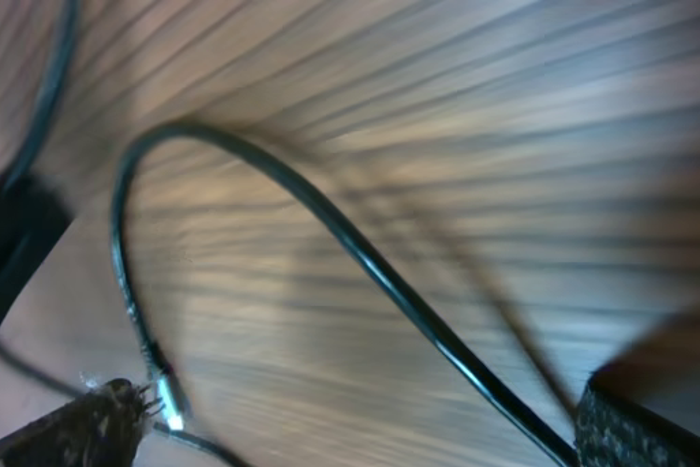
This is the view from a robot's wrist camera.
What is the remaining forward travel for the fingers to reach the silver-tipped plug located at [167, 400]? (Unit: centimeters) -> 9.2 cm
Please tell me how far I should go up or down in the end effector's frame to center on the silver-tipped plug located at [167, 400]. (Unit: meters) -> Down: 0.089 m
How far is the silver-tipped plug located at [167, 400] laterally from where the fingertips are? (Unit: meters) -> Left: 0.098 m
